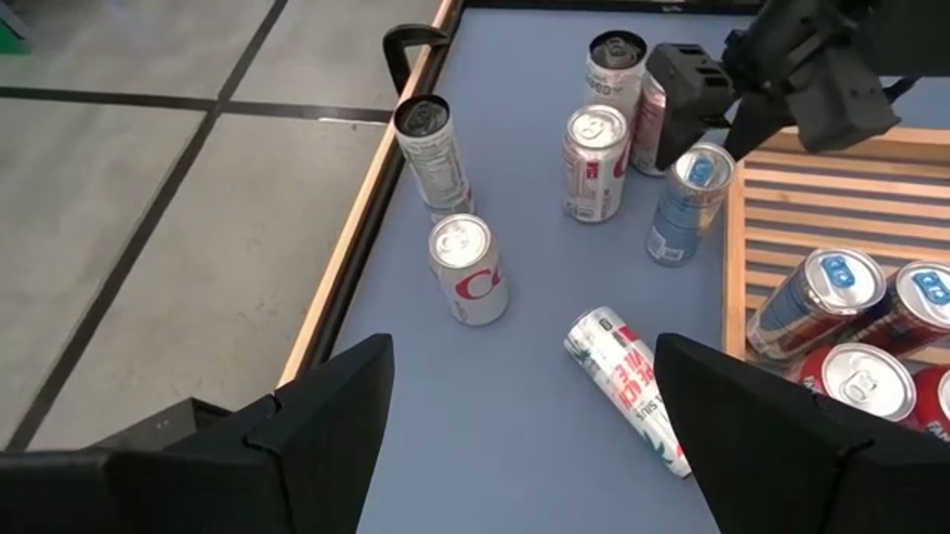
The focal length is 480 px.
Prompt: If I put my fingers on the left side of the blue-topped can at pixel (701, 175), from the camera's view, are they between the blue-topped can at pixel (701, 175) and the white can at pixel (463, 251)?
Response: yes

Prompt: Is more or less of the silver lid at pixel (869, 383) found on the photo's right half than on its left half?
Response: more

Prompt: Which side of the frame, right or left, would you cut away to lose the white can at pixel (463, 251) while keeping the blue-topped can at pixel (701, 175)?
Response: left

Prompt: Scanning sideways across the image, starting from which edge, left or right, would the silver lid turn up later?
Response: left

